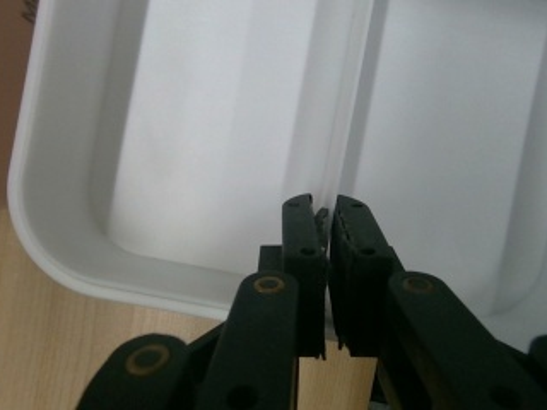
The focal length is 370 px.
Along the camera's viewing axis, pixel (421,117) is 177 mm out.
From pixel (400,87) to pixel (523,240) it is 96 mm.
Pixel (414,337) lies at a distance from pixel (113,292) of about 85 mm.
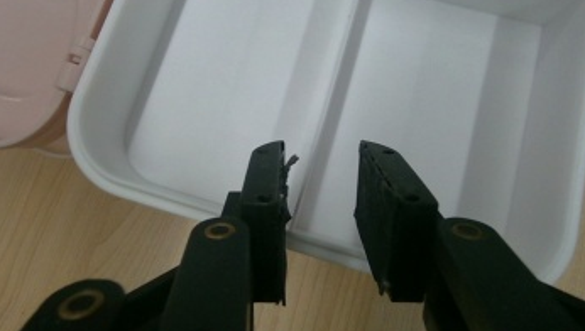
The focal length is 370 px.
Along the camera's viewing axis, pixel (457,213) is 138 mm out.
From pixel (288,130) to pixel (457,195) it is 68 mm.
Pixel (494,71) lies at a distance from pixel (234,19) of about 107 mm.
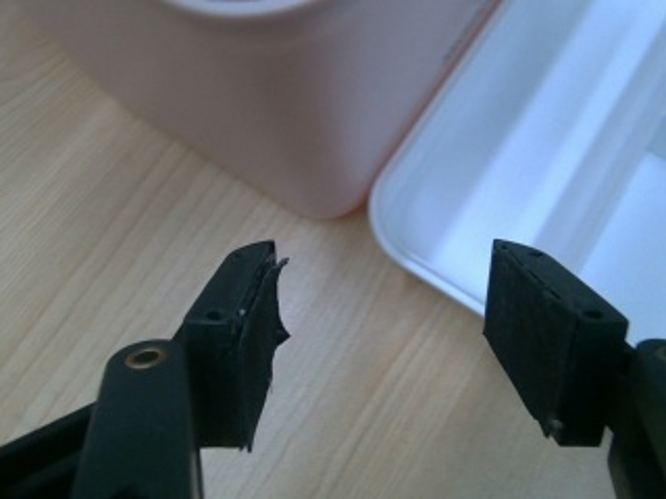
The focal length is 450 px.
Along the camera's viewing axis, pixel (510,102) is 210 mm out.
From pixel (479,410) to pixel (510,102) it is 139 mm.
Pixel (61,53) lies at a distance from pixel (232,121) of about 161 mm.
